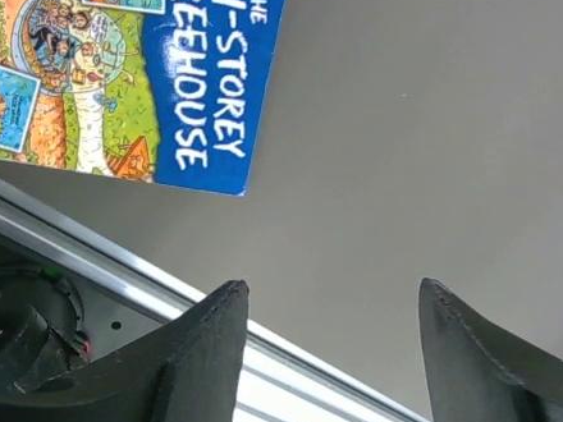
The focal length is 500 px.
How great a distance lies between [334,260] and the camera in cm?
36.1

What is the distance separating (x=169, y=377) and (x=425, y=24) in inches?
11.88

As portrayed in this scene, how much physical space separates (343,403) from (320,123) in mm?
232

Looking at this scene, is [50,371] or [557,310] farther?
[557,310]

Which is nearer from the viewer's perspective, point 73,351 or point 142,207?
point 73,351

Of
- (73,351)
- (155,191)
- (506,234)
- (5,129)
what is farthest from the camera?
(506,234)

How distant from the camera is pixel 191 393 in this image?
0.094 m

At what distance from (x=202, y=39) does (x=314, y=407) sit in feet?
0.950

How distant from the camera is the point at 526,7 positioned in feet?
1.095

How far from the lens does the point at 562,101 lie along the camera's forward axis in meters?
0.365

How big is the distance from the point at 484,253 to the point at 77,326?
302 mm

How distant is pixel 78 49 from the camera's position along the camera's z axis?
0.256m

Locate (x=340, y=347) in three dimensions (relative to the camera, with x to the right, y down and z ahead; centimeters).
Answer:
(4.7, 10.7, 38.7)

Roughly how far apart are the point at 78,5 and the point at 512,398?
257mm

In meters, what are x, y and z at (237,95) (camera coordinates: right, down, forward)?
(-0.024, -0.064, 0.281)

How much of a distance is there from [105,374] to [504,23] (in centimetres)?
34.7

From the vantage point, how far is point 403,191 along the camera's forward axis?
0.357 m

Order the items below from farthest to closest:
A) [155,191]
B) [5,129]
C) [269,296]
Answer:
1. [269,296]
2. [155,191]
3. [5,129]

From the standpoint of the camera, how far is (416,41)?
0.323m

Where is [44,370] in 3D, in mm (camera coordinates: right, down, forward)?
(-91, 62, 199)

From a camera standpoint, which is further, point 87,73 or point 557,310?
point 557,310

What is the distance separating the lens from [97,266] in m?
0.319

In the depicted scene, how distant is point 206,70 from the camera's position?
0.274 metres
